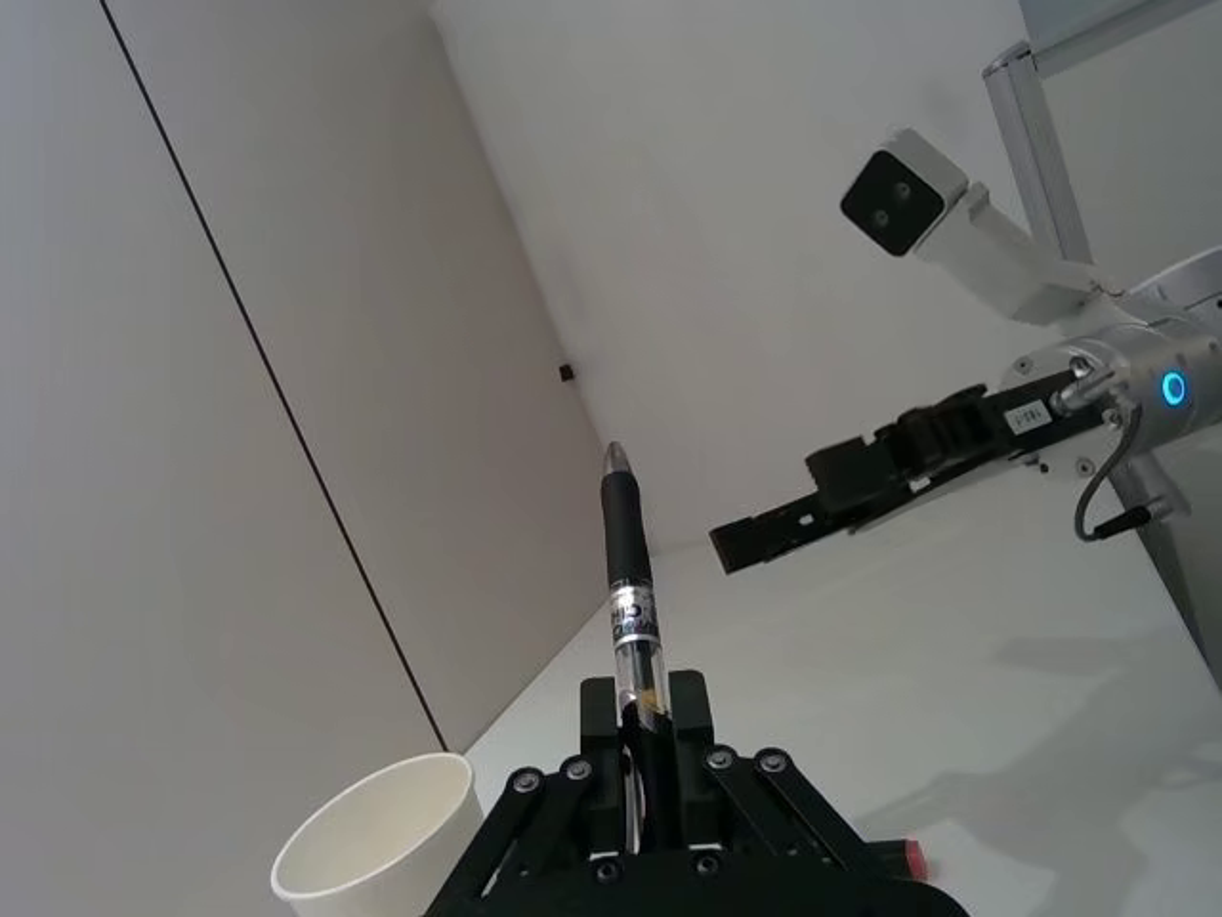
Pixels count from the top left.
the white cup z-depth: 13.3 in
